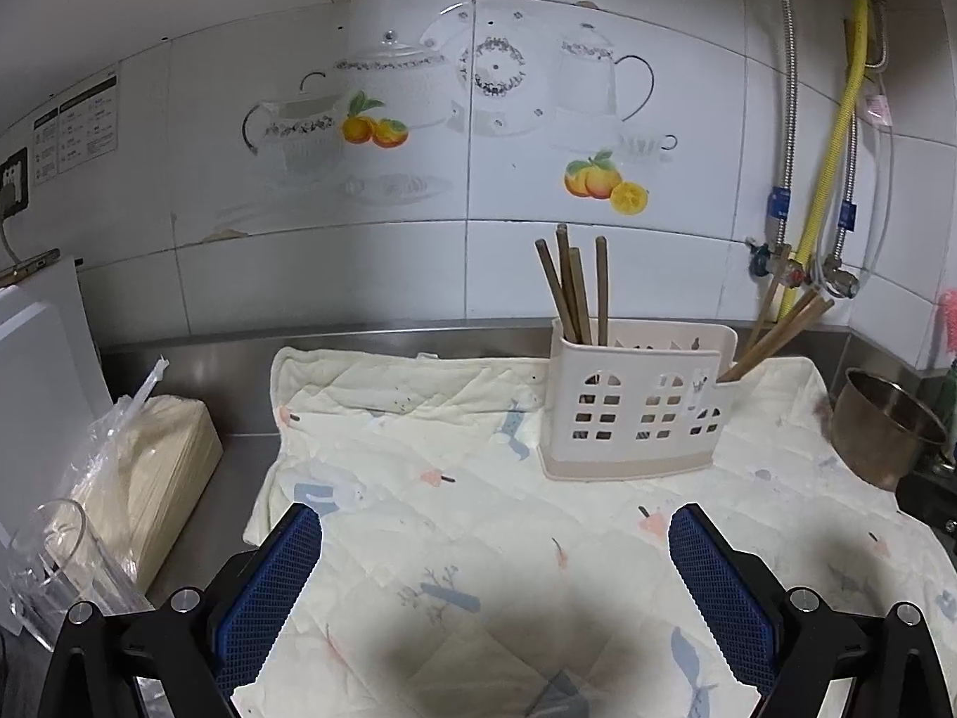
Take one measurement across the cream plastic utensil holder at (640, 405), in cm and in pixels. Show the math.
Real span ≈ 15.6 cm
Edge pixels: (637, 478), (642, 320)
Span in the image = √((642 − 637)² + (478 − 320)²) = 158 px
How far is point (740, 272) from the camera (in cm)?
49.2
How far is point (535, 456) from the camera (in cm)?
44.0
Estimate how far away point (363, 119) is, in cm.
34.9
